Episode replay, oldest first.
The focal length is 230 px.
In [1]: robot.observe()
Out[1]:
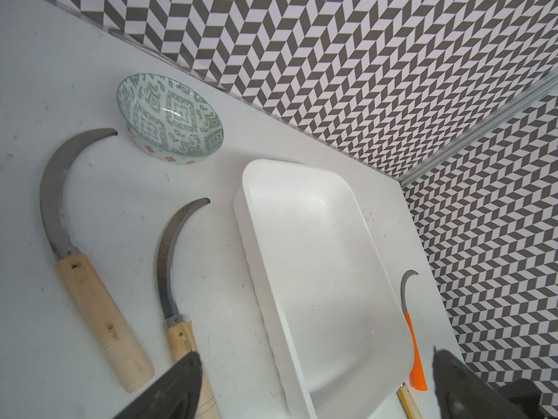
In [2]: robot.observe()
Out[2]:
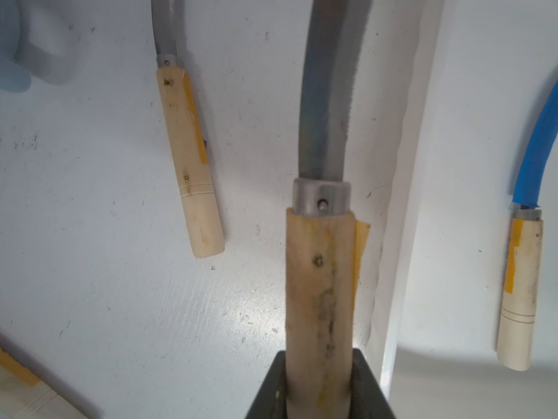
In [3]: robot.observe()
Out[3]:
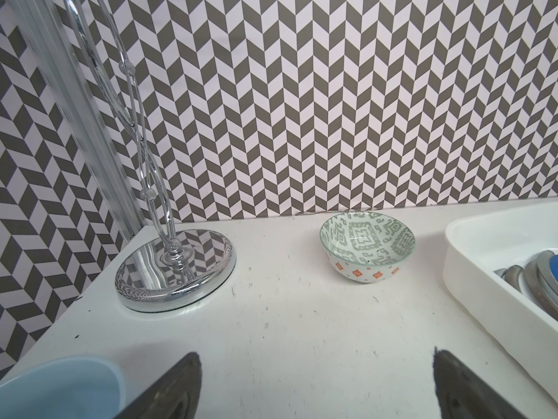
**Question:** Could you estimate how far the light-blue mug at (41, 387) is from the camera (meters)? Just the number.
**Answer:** 0.155

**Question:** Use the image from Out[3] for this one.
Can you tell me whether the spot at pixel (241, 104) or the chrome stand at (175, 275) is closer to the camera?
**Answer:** chrome stand at (175, 275)

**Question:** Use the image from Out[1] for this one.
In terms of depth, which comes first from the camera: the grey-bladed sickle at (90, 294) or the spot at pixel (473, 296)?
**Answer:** grey-bladed sickle at (90, 294)

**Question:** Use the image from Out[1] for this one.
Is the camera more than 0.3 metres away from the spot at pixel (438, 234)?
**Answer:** yes

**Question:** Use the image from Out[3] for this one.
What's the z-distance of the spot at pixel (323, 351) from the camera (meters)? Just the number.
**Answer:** 0.223

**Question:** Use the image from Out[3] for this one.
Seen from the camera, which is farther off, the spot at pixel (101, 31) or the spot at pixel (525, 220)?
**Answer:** spot at pixel (101, 31)

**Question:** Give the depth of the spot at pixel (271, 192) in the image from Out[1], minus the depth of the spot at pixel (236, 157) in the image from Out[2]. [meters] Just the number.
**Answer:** 0.240

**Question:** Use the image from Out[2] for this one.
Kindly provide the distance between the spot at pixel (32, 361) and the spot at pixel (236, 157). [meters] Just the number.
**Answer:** 0.238

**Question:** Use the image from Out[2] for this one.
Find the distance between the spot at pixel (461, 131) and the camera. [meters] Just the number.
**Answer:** 0.192

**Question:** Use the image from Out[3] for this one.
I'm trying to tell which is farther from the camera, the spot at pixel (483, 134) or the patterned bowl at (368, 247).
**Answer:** spot at pixel (483, 134)

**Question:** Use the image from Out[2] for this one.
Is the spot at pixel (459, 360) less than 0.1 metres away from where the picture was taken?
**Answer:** no

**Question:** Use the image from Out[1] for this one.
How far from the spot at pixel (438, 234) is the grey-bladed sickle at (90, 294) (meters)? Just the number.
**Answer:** 0.906

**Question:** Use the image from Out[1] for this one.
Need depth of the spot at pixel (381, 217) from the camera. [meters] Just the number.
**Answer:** 0.660

